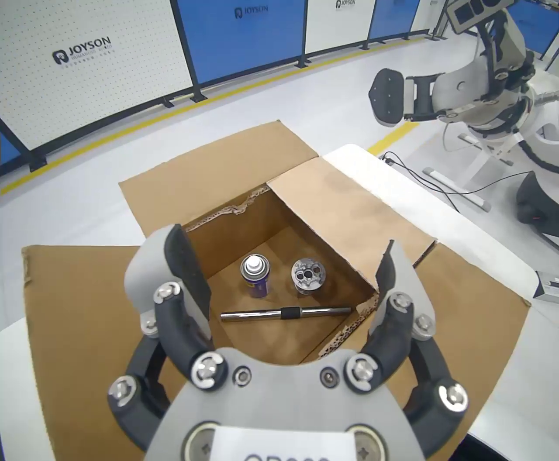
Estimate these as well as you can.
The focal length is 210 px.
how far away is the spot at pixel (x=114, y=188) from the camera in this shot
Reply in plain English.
In camera coordinates, the spot at pixel (x=114, y=188) has a depth of 1.40 meters.

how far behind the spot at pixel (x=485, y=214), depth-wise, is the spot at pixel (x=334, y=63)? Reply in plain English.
The distance from the camera to the spot at pixel (x=334, y=63) minus the distance to the spot at pixel (x=485, y=214) comes out to 1.48 meters.

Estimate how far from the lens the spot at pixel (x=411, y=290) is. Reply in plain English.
From the viewpoint of this photo, the spot at pixel (x=411, y=290) is 0.09 meters away.

